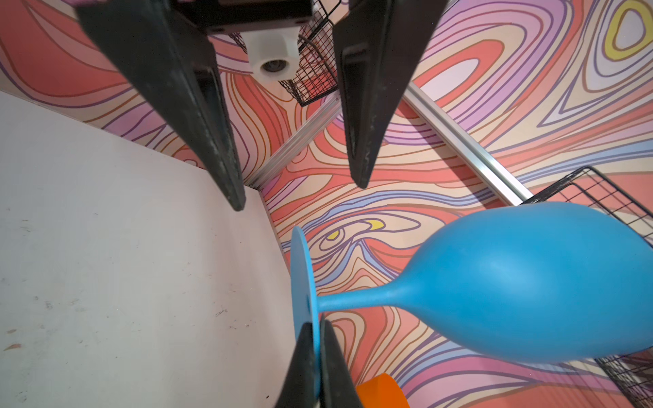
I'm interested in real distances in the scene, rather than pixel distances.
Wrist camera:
### How far would I have to move to get from point [328, 217] to point [149, 176] in a straight line?
Around 38.0cm.

### Report the depth value at point [76, 372].
Around 20.6cm.

### What distance separates point [325, 245] from point [184, 107]?
Around 51.9cm.

### Not the pixel distance, the real one: how far is point [538, 104] from point [97, 227]?
Around 72.4cm.

